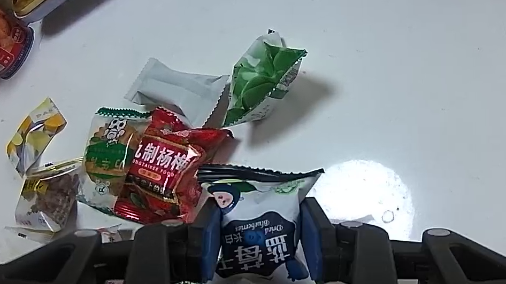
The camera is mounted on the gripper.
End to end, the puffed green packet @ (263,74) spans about 59 mm.
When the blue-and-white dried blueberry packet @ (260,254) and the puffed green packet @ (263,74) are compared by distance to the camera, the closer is the blue-and-white dried blueberry packet.
